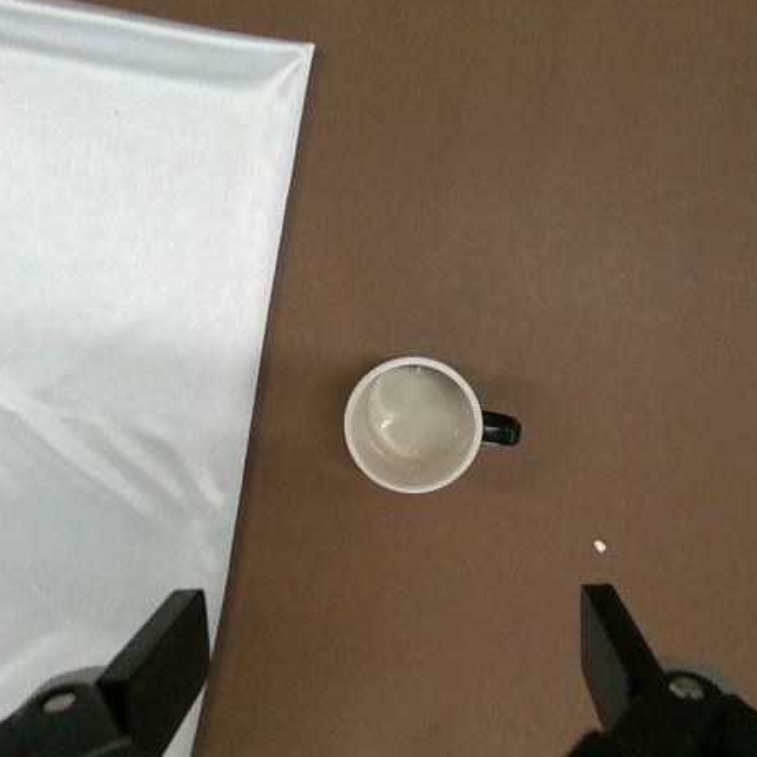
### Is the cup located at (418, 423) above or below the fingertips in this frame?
above

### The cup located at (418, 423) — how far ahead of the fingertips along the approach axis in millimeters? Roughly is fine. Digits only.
354

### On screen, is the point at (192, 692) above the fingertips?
no

